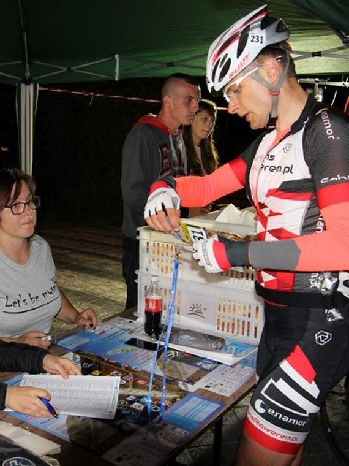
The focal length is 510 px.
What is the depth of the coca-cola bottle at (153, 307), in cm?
262.3
